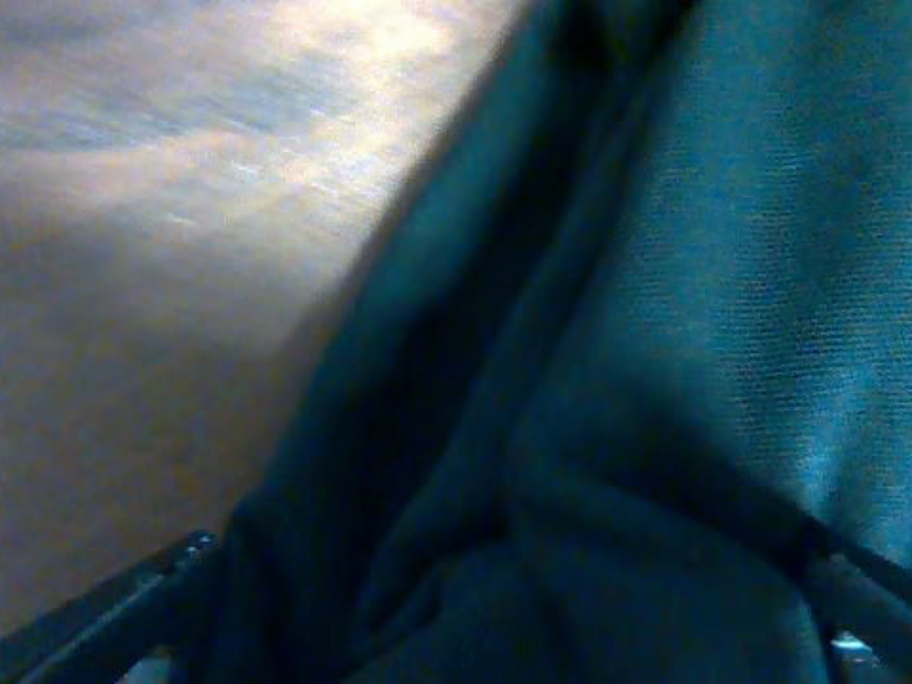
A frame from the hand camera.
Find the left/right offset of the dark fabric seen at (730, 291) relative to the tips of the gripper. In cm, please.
3.7 centimetres right.
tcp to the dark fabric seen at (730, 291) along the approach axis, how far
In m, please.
0.018 metres.
